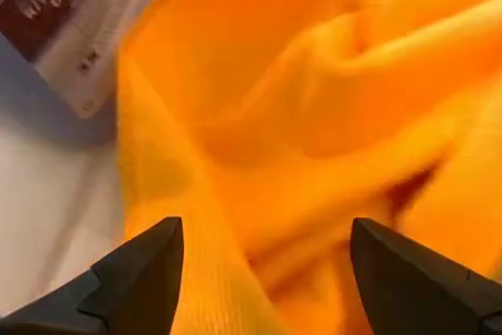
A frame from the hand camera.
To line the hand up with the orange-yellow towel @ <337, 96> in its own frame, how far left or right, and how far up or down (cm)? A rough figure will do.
3 centimetres to the right and 3 centimetres up
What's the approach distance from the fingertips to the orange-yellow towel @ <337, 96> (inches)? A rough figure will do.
2 inches
